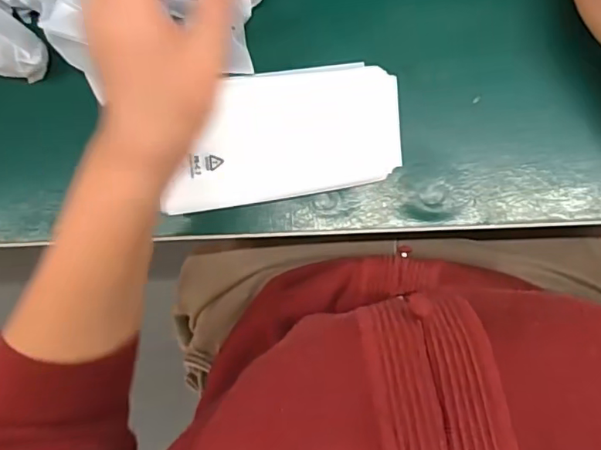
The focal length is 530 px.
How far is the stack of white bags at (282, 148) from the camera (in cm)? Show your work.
Edges: (161, 199), (402, 164)
Actual size ≈ 18.1 cm
Size in pixels = √((402 − 161)² + (199 − 164)²) = 244 px
Depth = focal length × actual size ÷ size in pixels = 530 × 18.1 ÷ 244 = 39.3 cm
